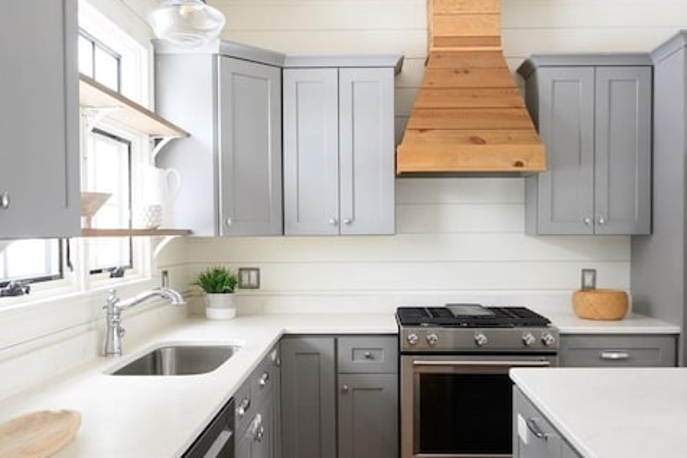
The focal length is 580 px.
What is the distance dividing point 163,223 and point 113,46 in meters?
0.84

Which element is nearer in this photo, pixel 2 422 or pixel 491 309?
pixel 2 422

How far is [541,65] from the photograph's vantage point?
10.5 feet

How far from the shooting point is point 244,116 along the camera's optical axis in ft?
10.2

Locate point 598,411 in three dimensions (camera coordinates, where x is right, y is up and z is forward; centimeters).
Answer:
(63, -45, 140)

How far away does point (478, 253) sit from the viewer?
11.5 feet

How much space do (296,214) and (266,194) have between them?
0.20 metres

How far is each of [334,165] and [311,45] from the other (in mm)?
845

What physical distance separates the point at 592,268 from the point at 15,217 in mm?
3165

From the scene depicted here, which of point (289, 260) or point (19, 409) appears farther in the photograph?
point (289, 260)

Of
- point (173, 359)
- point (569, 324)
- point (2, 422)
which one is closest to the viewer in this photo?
point (2, 422)

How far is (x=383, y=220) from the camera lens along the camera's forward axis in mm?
3188

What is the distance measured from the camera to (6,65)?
119 centimetres

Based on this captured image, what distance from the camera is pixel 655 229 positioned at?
311 centimetres

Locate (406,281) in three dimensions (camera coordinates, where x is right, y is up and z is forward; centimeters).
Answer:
(38, -32, 353)

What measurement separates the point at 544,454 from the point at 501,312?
166 centimetres

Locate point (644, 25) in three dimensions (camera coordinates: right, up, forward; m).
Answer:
(1.80, 1.21, 3.49)

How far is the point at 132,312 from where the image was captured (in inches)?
104

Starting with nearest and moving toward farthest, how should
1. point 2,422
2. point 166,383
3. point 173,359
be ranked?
point 2,422, point 166,383, point 173,359

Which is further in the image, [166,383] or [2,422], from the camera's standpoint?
[166,383]

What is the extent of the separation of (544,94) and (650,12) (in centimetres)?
95

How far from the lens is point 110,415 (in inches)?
59.6

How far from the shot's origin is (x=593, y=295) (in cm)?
313
